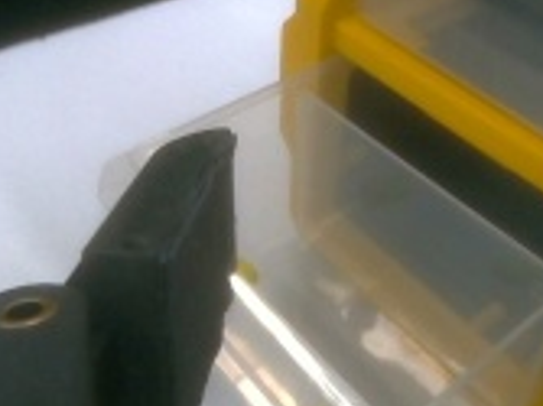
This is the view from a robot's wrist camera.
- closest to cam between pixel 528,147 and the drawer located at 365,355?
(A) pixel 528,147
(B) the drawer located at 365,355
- A
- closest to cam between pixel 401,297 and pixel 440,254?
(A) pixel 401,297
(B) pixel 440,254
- B
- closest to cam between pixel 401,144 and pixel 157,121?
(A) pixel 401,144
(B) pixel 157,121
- A
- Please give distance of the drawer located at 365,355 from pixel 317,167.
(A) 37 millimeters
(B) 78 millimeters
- B
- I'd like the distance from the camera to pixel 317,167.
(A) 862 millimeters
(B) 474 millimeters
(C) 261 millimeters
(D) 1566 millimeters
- C
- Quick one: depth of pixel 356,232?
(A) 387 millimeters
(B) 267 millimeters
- B
